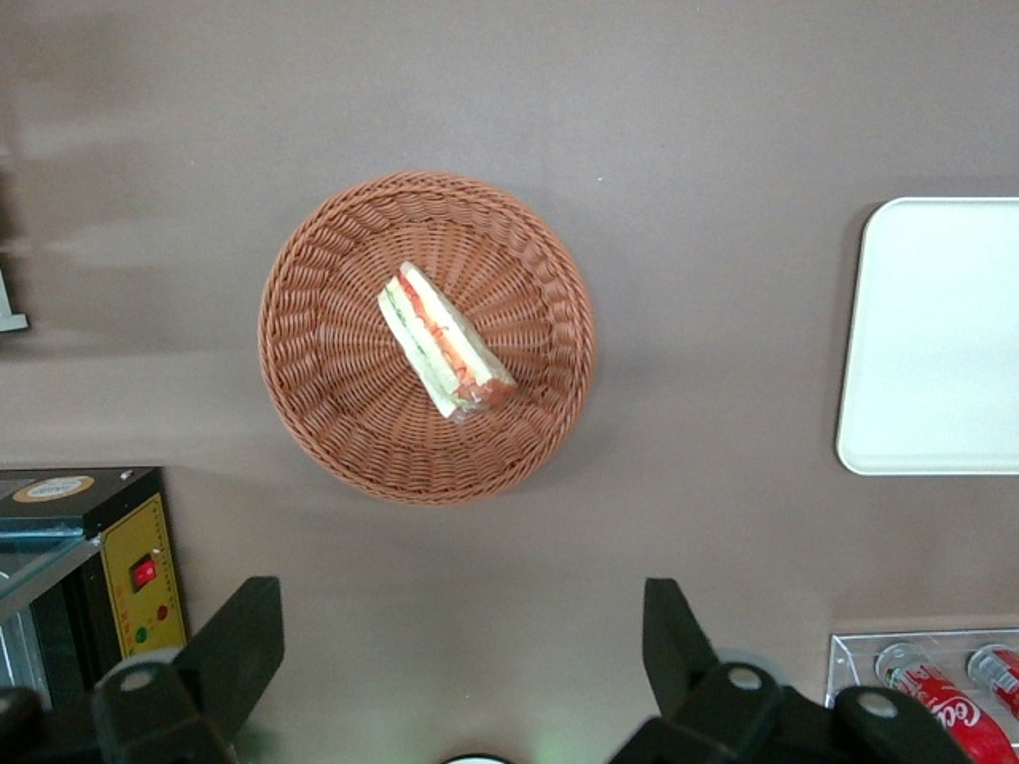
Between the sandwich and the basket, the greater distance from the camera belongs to the basket.
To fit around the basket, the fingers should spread 29.0 cm.
